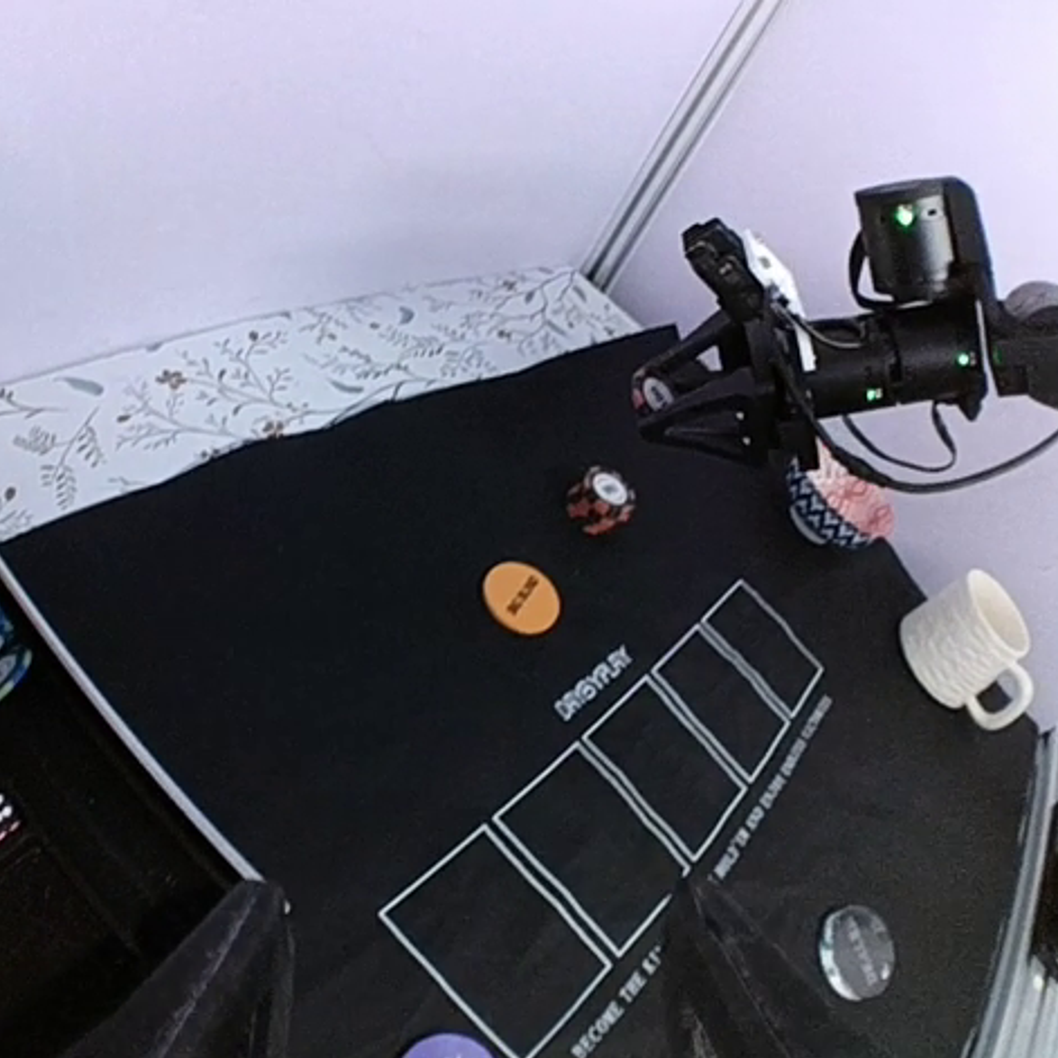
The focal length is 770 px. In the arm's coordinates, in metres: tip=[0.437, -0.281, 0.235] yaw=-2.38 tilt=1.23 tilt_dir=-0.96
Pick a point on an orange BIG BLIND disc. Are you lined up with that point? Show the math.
Orange BIG BLIND disc: pixel (522, 600)
Spot straight below the gripper: (244, 1031)
Gap right in the image ≈ 0.125 m
Gap up in the image ≈ 0.253 m
Image right, in the arm's axes = (cos(yaw), sin(yaw)) = (cos(-2.38), sin(-2.38)) = (-0.724, -0.690)
Image up, in the arm's axes = (-sin(yaw), cos(yaw)) = (0.690, -0.724)
Move = gap right × image right + gap up × image up = 0.125 × (-0.724, -0.690) + 0.253 × (0.690, -0.724) = (0.084, -0.269) m
Target = tip + move = (0.437, -0.281) + (0.084, -0.269) = (0.521, -0.550) m
Length of the move = √(0.084² + (-0.269)²) = 0.282 m
Lined up (within 0.02 m)? 0.282 ≥ 0.02, so no
